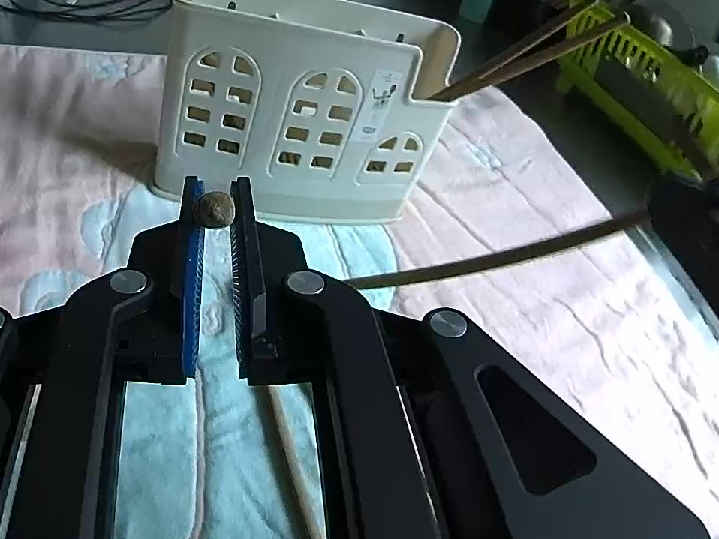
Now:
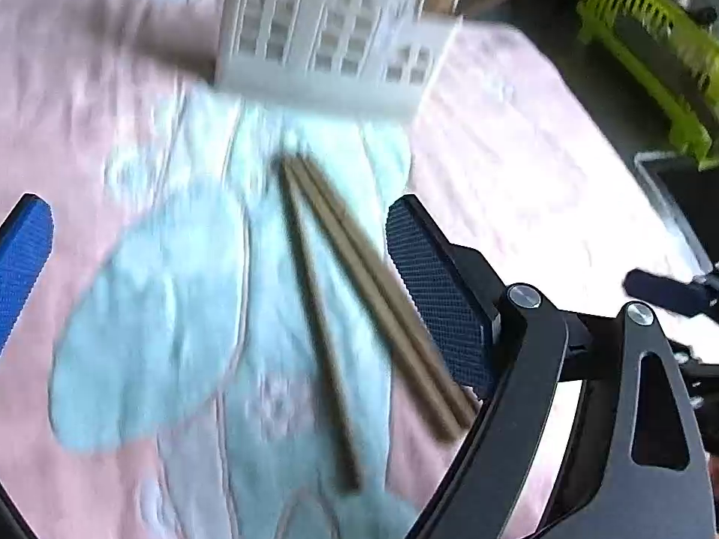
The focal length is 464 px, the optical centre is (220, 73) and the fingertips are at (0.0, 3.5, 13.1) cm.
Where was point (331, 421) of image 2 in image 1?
out of view
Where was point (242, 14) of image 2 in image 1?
[187, 104]
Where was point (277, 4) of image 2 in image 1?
[231, 91]
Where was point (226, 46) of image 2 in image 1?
[168, 142]
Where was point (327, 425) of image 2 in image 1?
out of view
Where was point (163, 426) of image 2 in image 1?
out of view
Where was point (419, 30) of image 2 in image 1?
[408, 117]
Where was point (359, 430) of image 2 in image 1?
out of view
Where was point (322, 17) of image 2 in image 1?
[288, 107]
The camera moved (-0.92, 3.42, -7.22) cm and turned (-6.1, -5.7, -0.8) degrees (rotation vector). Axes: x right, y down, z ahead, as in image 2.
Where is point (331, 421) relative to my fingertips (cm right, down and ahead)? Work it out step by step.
In image 1: out of view, so can't triangulate
Depth: about 18.4 cm
Right of the camera: about 5.7 cm
Down from the camera: about 18.0 cm
Offset = (right, down, depth) - fingertips = (5.7, 18.0, 18.4) - (0.0, 3.5, 13.1) = (5.7, 14.5, 5.3) cm
Is that point where the fingertips would close? no
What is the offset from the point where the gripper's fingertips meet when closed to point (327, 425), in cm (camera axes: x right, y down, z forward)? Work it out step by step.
In image 1: out of view, so can't triangulate
Depth: about 18.2 cm
Right of the camera: about 5.5 cm
Down from the camera: about 18.1 cm
Offset = (right, down, depth) - fingertips = (5.5, 18.1, 18.2) - (0.0, 3.5, 13.1) = (5.5, 14.6, 5.1) cm
Is that point where the fingertips would close? no
